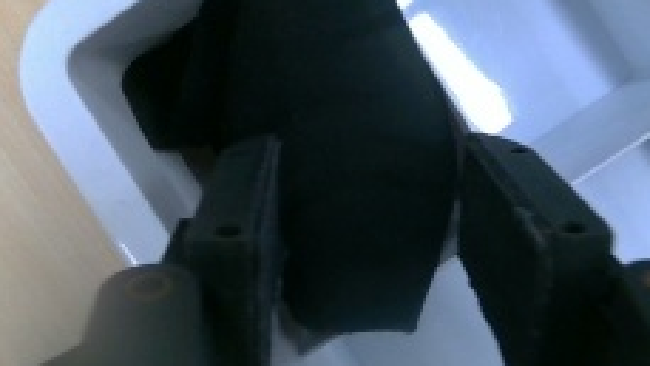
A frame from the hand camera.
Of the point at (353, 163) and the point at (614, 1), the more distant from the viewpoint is the point at (614, 1).
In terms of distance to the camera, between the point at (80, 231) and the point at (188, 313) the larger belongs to the point at (80, 231).
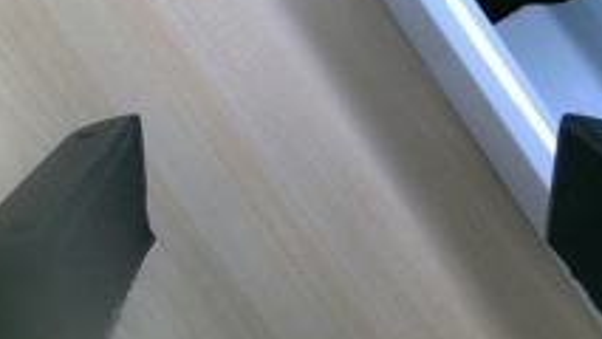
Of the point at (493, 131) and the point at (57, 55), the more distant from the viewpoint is the point at (57, 55).
